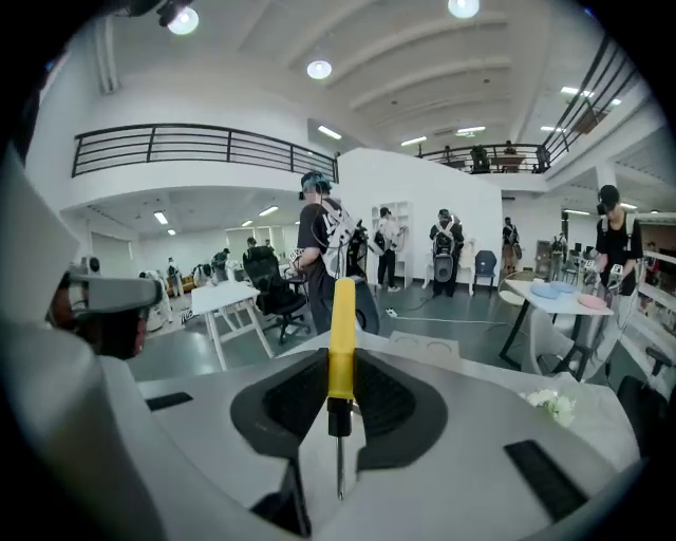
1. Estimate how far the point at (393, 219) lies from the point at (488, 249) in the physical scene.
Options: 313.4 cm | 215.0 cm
215.0 cm
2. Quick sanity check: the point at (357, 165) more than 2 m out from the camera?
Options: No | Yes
Yes
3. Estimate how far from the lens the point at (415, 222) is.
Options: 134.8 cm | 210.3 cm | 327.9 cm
327.9 cm
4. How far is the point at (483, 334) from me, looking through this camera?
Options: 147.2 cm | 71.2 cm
147.2 cm
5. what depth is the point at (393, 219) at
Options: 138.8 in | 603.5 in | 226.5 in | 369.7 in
138.8 in
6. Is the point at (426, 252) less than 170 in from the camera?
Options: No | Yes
Yes
